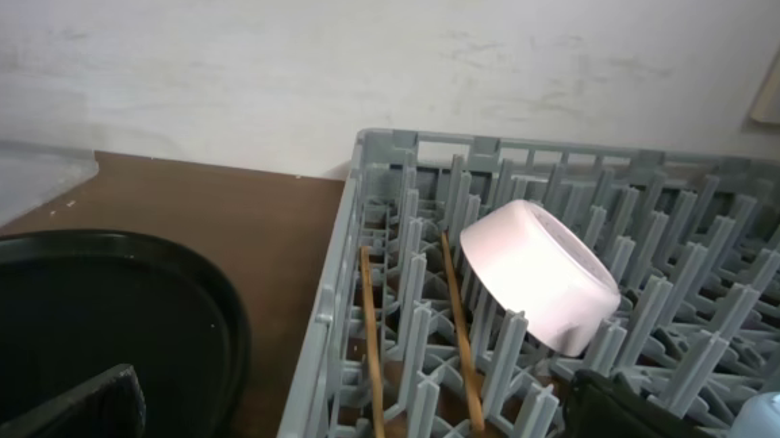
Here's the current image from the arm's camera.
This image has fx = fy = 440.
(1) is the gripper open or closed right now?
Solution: The gripper is open, with its two dark fingers spread wide apart.
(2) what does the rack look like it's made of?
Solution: Gray molded plastic
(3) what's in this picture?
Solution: A gray dish rack holding an upturned pale pink bowl and two thin brown sticks sits on a brown surface next to a round black tray, with a white wall behind.
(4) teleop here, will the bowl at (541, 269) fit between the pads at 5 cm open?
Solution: no
